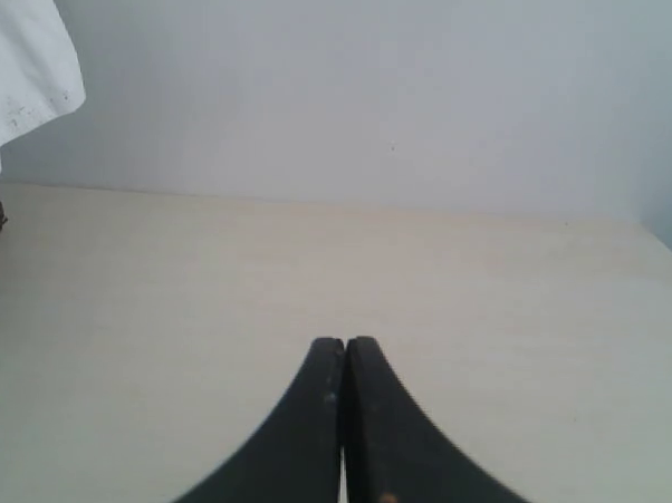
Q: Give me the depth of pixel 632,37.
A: That's 58.6 cm.
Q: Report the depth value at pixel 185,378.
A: Depth: 40.3 cm.
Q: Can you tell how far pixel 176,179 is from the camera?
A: Approximately 67.9 cm.
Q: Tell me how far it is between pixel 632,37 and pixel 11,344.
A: roughly 65.8 cm
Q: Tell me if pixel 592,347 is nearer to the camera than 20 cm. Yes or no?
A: no
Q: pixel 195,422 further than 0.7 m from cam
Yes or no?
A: no
